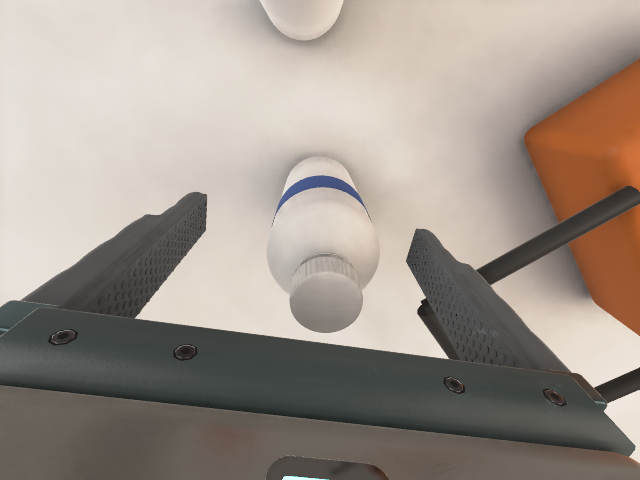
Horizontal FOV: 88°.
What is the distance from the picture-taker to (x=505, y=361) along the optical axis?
0.110 m

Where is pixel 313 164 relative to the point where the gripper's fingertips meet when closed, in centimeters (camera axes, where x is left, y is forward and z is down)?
(-0.1, 2.7, -4.7)

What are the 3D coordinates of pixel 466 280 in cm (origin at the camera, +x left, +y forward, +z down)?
(-6.6, 14.9, 1.8)

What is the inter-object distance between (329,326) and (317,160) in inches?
5.98

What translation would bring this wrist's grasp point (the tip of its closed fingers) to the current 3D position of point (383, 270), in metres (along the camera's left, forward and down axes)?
(-0.065, 0.105, 0.036)

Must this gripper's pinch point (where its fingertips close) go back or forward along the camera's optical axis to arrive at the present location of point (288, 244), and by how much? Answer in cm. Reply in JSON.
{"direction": "back", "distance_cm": 6.0}

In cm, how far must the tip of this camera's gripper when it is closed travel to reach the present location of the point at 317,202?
5.8

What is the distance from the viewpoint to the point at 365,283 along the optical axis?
16.2cm

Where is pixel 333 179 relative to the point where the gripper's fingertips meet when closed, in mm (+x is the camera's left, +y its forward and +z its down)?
(-13, -15, -28)

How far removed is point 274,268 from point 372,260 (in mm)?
47

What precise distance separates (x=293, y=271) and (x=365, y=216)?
1.69 inches

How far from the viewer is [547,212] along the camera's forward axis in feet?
0.961

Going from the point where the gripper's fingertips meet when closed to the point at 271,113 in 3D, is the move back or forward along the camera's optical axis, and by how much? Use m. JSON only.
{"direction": "forward", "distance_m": 0.048}

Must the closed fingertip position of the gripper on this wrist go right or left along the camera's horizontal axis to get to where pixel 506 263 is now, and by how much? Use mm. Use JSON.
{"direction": "right", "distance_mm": 115}

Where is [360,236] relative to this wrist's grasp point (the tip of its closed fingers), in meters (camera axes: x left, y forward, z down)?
(-0.024, -0.058, 0.005)

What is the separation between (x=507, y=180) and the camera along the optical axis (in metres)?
0.281

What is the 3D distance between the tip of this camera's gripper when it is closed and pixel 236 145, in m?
0.108

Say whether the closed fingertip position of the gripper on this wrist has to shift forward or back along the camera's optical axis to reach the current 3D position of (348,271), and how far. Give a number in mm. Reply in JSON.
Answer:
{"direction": "back", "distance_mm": 83}

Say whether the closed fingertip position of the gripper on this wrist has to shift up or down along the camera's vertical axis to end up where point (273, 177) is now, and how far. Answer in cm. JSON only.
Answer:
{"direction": "up", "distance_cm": 4.5}

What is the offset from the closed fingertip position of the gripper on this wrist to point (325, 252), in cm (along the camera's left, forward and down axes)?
(-0.8, -7.4, 1.2)
